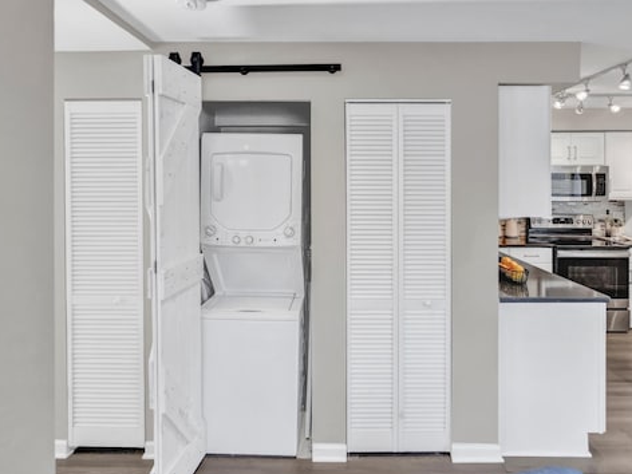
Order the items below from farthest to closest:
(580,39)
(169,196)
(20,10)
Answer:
(580,39), (169,196), (20,10)

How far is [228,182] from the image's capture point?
3.75 m

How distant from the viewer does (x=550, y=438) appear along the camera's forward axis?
3706 millimetres

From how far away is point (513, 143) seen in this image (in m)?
3.74

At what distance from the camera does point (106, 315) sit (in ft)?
11.9

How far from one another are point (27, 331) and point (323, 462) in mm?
2480

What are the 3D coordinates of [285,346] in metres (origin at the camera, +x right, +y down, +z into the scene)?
(-0.18, 0.64, 3.58)

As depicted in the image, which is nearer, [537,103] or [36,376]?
[36,376]

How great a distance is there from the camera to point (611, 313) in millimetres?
6895

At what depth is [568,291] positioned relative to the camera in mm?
3911

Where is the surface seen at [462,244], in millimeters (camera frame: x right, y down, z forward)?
(855, 43, 3648)

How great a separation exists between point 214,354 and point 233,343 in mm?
128

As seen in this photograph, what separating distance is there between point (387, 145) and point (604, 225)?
4.91 meters

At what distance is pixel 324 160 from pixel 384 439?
170cm

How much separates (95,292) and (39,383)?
85.8 inches

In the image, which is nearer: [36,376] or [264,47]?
[36,376]

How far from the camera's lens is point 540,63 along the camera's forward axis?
363 centimetres

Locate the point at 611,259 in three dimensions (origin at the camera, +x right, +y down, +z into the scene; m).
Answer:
(3.20, 0.24, 6.86)

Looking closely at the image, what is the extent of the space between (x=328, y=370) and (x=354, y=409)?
0.91 feet

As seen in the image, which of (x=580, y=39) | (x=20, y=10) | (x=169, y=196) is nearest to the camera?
(x=20, y=10)

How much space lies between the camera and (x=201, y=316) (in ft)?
11.8

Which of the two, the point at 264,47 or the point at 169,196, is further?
the point at 264,47

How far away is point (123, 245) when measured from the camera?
3.60 metres
